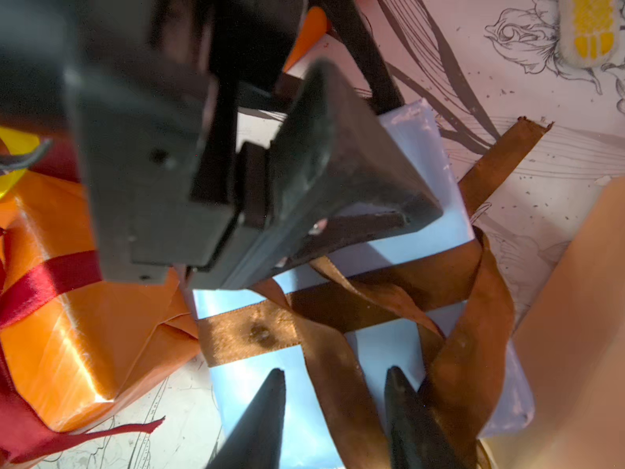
What advance is still needed to bring the fingertips level with the brown ribbon at (x=307, y=317)? (in inches) Answer in JSON. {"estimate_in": 0.9}
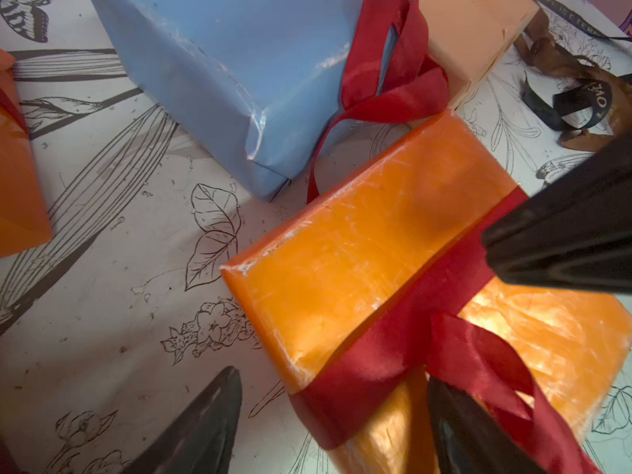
What advance is still needed to bring the fingertips level with the bare orange gift box at (x=313, y=280)? (in inches) Answer in JSON. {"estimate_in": 0.7}
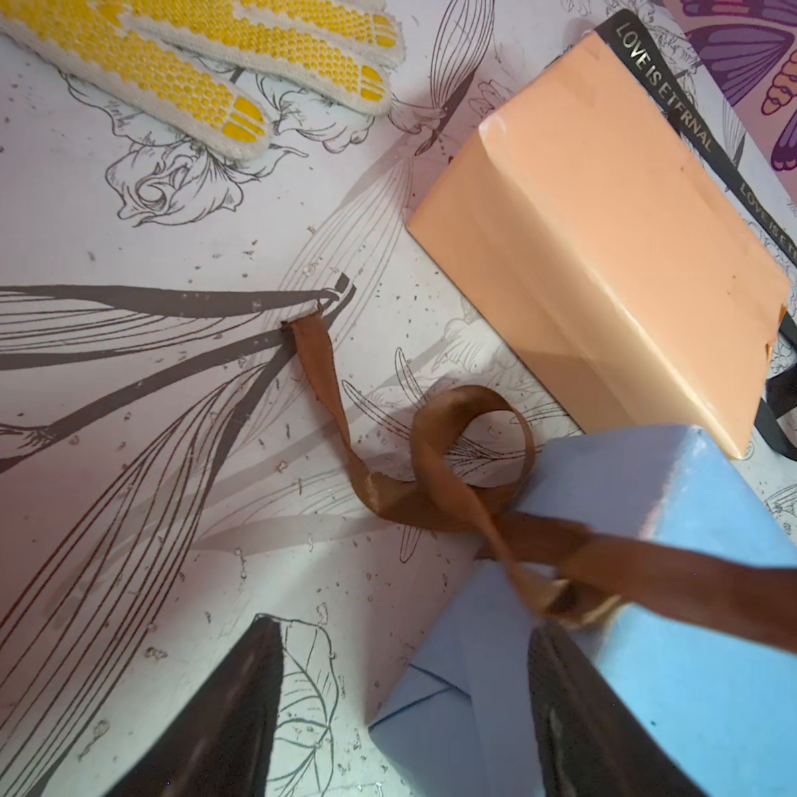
What advance is still needed to bring the fingertips level with the bare peach box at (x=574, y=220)? (in inches) Answer in JSON. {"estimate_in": 5.0}
